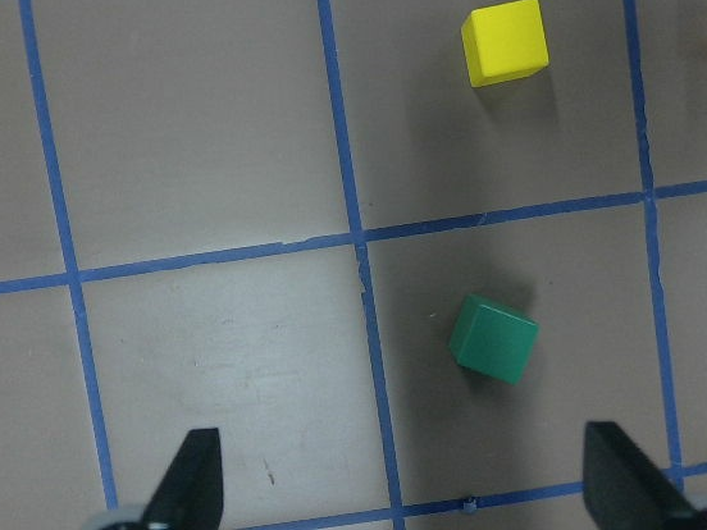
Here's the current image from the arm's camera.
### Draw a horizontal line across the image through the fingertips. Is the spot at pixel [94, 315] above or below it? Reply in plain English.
In the image, the spot at pixel [94, 315] is above the fingertips.

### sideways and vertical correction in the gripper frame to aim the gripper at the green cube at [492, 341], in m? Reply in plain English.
In the tool frame, pointing the fingers straight at the green cube at [492, 341] calls for a shift of 0.093 metres to the right and 0.060 metres down.

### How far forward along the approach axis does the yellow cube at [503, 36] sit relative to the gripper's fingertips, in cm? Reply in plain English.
The yellow cube at [503, 36] lies ahead of the gripper tips, along the gripper axis, by 29.0 centimetres.

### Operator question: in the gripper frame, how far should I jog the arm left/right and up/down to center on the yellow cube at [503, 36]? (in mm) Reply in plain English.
The sideways and vertical offset from the gripper's axis to the yellow cube at [503, 36] is 98 millimetres to the right and 165 millimetres up.

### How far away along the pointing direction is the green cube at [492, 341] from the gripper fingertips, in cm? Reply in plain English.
The approach depth from the fingertips to the green cube at [492, 341] is about 28.1 centimetres.

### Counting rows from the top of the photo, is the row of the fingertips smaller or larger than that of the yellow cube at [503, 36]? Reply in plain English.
The row number is larger for the fingertips.

